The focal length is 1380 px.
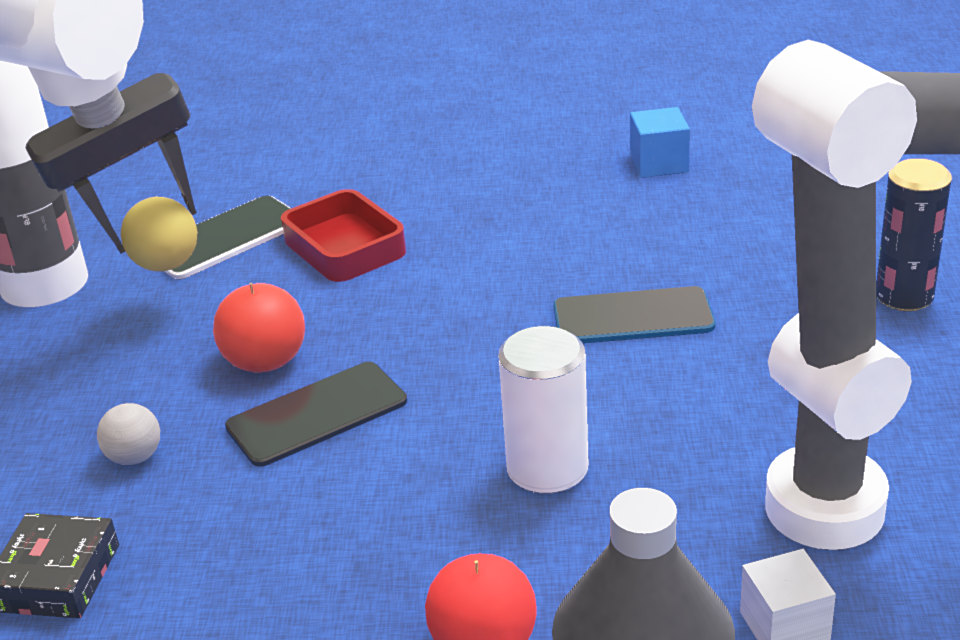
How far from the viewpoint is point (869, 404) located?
959 millimetres

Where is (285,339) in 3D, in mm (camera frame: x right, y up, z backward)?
(-172, -17, -1223)

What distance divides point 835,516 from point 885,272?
33.1 centimetres

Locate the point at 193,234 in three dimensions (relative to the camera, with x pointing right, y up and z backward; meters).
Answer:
(-0.268, 0.080, -1.293)

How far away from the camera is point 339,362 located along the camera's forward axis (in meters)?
1.26

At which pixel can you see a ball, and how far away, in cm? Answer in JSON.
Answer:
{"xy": [158, 234], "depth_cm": 126.7}

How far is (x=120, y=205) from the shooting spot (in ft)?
5.04

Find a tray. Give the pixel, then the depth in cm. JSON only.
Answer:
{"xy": [343, 235], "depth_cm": 144.4}

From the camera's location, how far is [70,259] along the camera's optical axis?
1.38 meters

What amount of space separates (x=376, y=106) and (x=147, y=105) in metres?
0.54

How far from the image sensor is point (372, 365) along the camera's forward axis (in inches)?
48.93

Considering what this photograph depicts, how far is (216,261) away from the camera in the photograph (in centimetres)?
141.6

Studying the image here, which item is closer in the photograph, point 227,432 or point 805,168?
point 805,168

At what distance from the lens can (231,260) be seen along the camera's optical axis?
142.3 cm

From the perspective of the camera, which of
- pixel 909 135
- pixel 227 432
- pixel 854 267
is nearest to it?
pixel 909 135

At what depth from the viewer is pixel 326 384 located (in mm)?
1224

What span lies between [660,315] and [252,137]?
614 mm

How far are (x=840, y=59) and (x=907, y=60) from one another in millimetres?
931

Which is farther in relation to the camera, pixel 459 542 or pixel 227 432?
pixel 227 432
